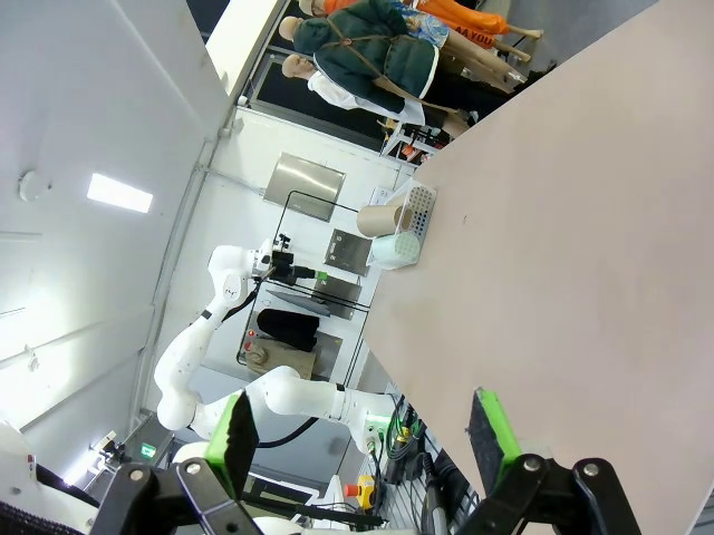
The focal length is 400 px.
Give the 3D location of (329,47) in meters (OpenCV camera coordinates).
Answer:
(-0.155, -1.228, 1.871)

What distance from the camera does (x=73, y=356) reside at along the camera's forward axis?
2262 millimetres

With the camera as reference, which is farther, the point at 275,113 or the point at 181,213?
the point at 275,113

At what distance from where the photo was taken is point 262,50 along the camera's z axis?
3.948 meters

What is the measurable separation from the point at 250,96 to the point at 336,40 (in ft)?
8.118

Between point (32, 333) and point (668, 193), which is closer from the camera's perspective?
point (668, 193)

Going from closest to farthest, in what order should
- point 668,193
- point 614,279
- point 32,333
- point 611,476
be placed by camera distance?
1. point 611,476
2. point 668,193
3. point 614,279
4. point 32,333

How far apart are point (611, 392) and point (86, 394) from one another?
3325 mm

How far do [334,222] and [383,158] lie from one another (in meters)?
0.878

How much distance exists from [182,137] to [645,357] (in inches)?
140.09

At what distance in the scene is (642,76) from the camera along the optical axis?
0.318 meters

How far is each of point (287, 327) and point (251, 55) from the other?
293.8 cm

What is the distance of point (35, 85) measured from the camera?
120.2cm

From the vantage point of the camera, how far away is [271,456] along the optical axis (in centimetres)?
404.1

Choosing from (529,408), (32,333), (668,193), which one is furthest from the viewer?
(32,333)

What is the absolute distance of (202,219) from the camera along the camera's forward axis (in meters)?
3.985

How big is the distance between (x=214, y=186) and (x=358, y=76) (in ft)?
8.201

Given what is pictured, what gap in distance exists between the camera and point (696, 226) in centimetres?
23.3

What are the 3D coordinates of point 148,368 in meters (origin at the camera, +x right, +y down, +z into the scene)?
(-2.200, 0.894, 3.802)

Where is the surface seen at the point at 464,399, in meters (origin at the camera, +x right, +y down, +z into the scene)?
(0.144, 0.160, 0.529)

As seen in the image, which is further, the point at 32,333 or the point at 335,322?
the point at 335,322

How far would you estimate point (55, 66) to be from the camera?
1277 mm

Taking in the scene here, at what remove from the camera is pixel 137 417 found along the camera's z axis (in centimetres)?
378.1
